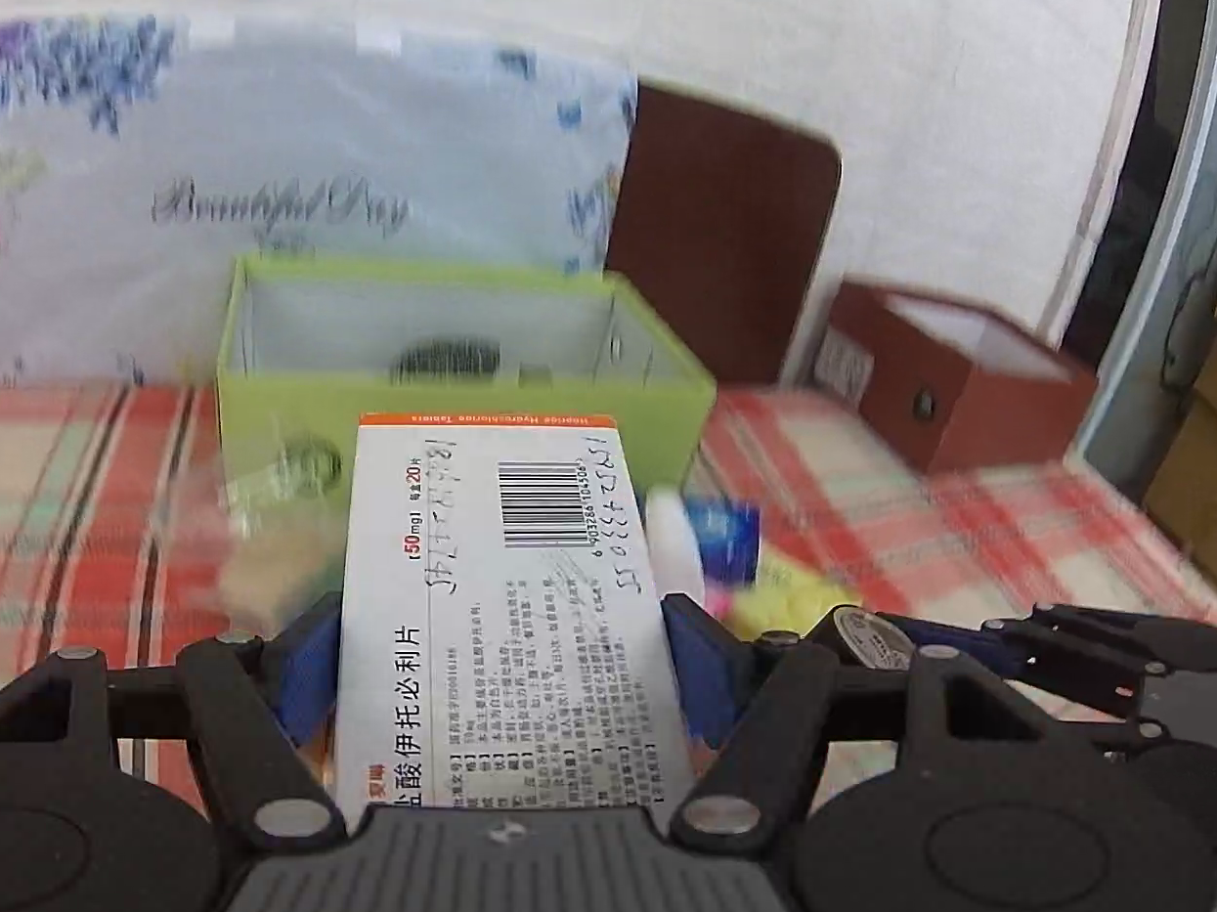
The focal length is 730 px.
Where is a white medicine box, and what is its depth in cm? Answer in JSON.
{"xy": [506, 599], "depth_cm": 13.0}
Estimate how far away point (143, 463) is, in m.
0.40
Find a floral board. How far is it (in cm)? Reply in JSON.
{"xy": [282, 208], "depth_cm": 45.1}
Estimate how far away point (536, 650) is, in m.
0.12
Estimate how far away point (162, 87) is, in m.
0.38
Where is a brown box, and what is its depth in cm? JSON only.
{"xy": [956, 384], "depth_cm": 50.8}
